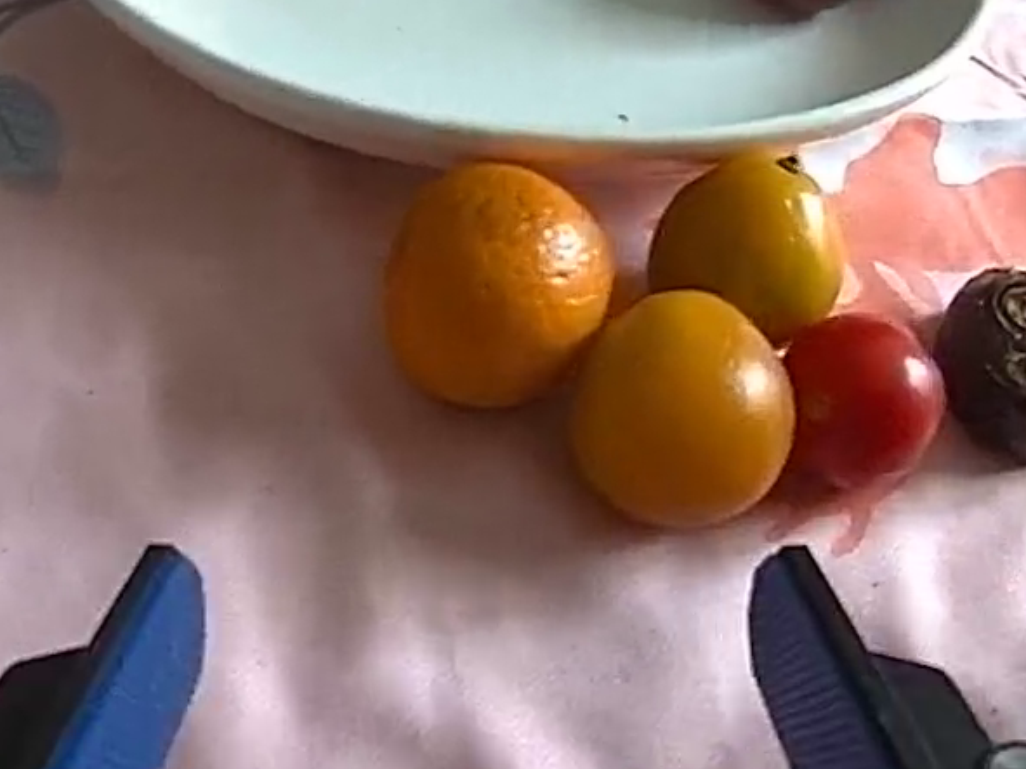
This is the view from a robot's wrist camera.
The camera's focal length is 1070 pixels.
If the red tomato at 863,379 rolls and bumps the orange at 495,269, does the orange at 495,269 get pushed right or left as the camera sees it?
Left.
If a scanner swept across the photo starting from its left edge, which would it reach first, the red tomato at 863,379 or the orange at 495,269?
The orange.
